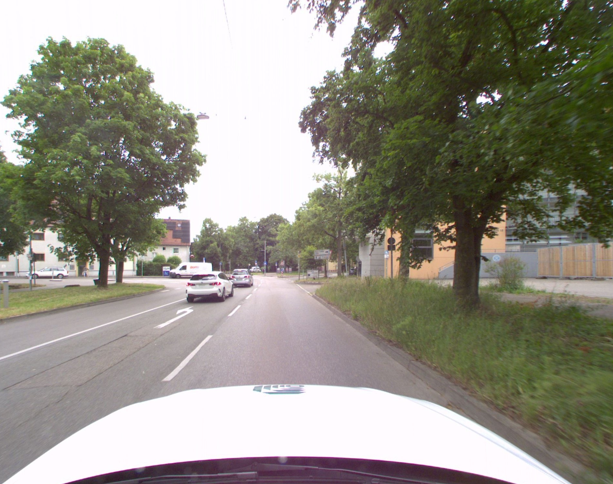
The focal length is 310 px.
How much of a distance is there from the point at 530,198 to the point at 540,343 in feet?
16.5

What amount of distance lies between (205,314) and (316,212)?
58.5 feet

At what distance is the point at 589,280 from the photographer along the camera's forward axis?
21236mm

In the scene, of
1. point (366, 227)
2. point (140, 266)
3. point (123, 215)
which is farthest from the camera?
point (140, 266)

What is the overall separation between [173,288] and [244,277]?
6.74m

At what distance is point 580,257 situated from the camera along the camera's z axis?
70.4 ft

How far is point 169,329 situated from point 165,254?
58734 millimetres

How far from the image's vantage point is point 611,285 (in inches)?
681

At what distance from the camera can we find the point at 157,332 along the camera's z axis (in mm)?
7552

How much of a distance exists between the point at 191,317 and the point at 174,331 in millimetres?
2258

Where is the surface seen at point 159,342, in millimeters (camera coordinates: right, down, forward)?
(-3193, 2140, 6338)

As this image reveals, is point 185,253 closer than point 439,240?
No

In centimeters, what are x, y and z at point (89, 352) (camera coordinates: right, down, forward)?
(-429, 214, 561)

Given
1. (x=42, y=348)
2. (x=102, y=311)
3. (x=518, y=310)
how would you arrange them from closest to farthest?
(x=42, y=348) < (x=518, y=310) < (x=102, y=311)

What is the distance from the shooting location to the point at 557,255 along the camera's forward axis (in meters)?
23.0

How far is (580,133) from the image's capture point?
2809mm

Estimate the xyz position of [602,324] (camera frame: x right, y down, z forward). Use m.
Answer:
(5.21, 1.48, 6.12)

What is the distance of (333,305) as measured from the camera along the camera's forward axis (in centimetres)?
1182

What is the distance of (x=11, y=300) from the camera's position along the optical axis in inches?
522

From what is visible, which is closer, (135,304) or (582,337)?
(582,337)

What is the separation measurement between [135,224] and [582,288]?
24329 mm

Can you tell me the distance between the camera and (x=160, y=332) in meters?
7.48

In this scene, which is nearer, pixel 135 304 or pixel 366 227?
pixel 366 227
